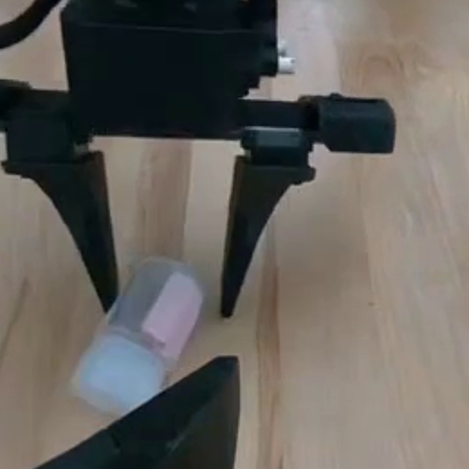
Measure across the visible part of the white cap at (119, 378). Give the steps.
True span: about 2.9 cm
Edges: (104, 410), (136, 345)
Apparent span = sqrt((136 - 104)^2 + (410 - 345)^2) = 72 px
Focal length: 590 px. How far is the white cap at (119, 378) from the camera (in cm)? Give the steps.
Depth = focal length * true span / apparent span = 590 * 2.9 / 72 = 23.8 cm
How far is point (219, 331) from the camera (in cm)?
26.5
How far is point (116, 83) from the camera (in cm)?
19.9
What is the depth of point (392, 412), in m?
0.248
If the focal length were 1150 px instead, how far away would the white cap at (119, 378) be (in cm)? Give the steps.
Depth = focal length * true span / apparent span = 1150 * 2.9 / 72 = 46.3 cm
